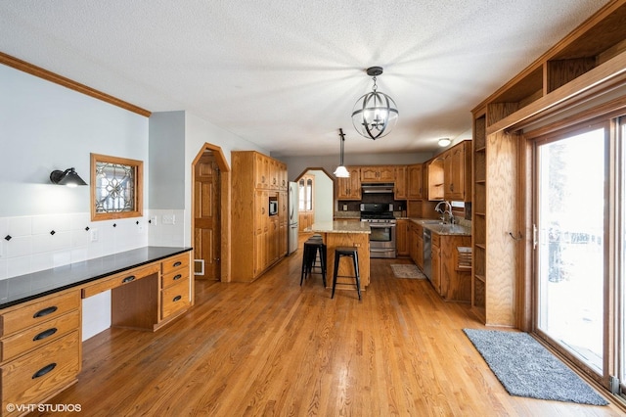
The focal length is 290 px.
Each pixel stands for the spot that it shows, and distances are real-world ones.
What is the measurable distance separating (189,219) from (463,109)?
149 inches

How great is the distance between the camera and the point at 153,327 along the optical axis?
9.96 ft

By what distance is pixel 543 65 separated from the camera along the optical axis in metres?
2.25

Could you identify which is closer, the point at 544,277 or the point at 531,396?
the point at 531,396

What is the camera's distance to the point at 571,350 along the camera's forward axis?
2.46 m

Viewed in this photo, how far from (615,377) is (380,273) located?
3.47 meters

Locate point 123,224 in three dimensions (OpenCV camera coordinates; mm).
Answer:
(-2188, 187, 3332)

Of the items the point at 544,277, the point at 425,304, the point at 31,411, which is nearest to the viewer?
the point at 31,411

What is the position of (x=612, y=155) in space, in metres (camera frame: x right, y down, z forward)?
(2.11, -0.38, 2.03)

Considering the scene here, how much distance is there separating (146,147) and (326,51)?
8.96ft

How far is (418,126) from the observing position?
448 centimetres

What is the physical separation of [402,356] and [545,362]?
3.82 ft

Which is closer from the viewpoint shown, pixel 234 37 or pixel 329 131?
pixel 234 37

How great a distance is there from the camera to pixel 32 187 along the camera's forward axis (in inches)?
94.9

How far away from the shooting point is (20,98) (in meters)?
2.32

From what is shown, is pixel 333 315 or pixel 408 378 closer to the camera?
pixel 408 378

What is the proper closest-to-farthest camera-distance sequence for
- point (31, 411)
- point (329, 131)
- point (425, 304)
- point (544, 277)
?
point (31, 411), point (544, 277), point (425, 304), point (329, 131)

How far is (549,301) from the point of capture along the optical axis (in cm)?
287

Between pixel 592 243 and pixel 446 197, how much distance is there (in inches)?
106

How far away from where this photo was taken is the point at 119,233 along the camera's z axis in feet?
10.7

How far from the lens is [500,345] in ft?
8.90

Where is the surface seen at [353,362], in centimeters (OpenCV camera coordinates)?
(35, 132, 246)

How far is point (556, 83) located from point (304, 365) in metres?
2.99
